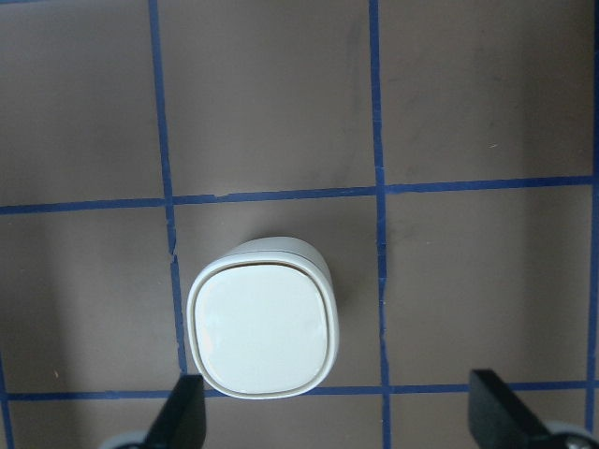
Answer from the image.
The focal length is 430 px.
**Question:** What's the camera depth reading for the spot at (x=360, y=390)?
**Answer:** 519 mm

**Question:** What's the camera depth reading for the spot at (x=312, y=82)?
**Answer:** 477 mm

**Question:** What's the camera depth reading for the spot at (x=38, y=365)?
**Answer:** 540 mm

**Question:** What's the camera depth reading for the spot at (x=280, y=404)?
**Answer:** 527 mm

